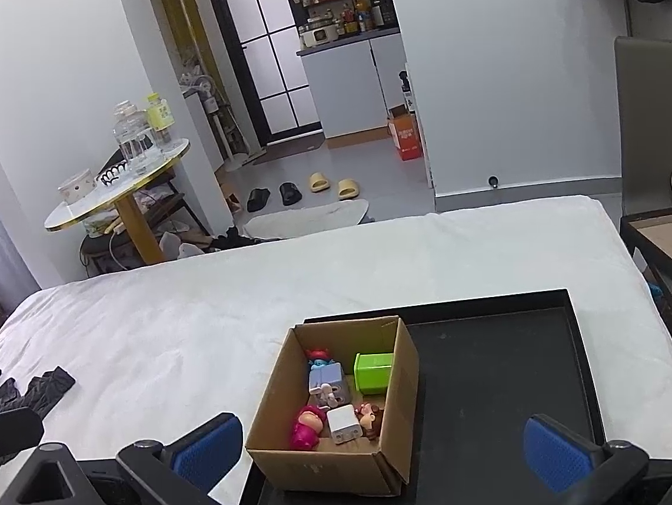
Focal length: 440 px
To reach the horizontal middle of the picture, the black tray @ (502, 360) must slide left.
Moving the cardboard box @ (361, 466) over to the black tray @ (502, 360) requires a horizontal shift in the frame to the right.
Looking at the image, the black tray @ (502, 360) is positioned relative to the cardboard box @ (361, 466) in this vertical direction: up.
